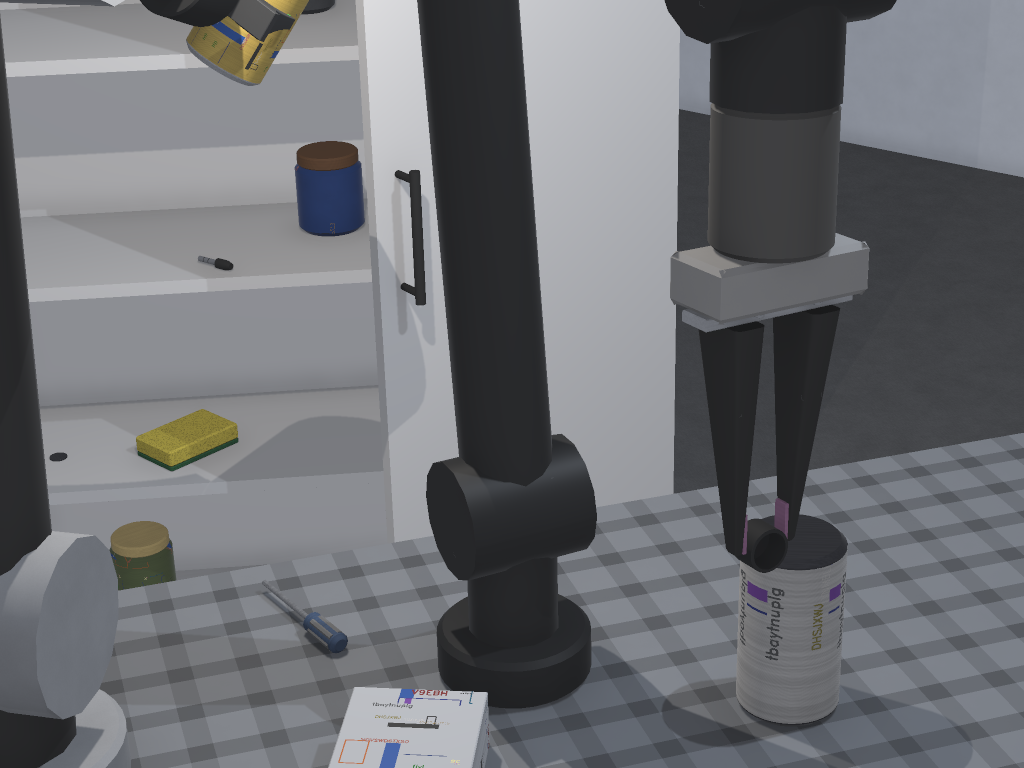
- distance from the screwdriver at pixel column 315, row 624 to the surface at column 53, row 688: 0.8 feet.
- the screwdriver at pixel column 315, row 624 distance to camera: 4.2 feet.
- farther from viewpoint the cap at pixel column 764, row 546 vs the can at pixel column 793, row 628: The can.
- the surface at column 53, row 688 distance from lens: 3.5 feet.
